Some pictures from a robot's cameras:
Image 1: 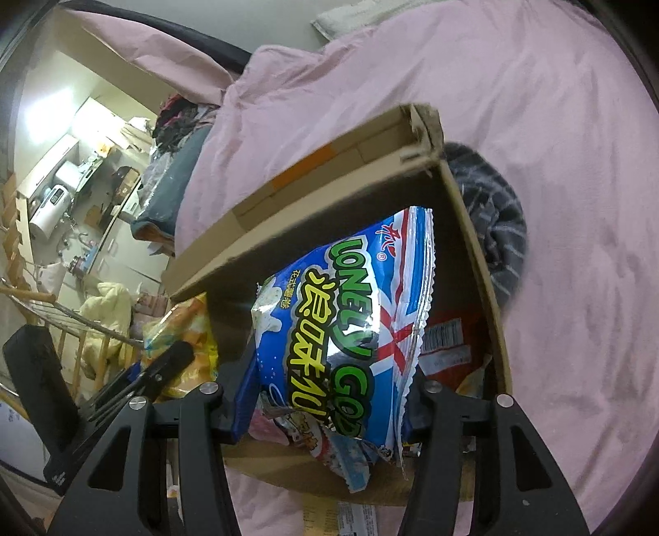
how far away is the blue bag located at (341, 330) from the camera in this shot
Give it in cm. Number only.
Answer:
8.1
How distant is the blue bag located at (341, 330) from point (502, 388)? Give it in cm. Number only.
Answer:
8.8
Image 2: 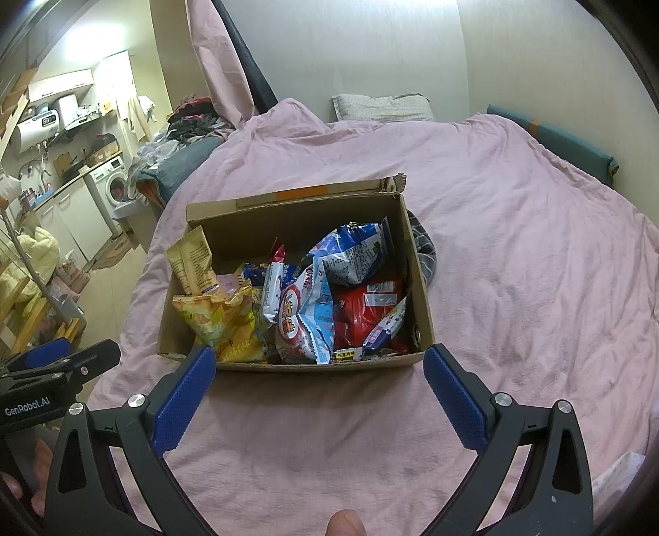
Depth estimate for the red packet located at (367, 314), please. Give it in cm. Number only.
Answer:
27.5
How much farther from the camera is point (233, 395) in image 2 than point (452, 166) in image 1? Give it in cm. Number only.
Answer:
6.3
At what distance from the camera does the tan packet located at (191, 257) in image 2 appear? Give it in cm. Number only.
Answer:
27.1
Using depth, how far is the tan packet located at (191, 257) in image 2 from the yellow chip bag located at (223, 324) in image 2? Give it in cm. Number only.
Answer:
10.1
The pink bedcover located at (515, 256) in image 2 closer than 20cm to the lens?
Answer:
no
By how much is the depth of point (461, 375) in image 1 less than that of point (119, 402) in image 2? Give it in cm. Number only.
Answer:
10.6
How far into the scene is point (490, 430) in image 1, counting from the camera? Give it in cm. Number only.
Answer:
5.5
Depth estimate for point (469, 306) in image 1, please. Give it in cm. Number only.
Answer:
14.7
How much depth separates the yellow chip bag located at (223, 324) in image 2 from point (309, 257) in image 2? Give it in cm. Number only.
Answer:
4.9
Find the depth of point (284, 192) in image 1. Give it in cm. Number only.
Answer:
33.1
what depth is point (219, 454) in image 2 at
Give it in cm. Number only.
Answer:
21.0
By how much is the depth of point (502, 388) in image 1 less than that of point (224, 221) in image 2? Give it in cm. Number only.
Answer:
22.5
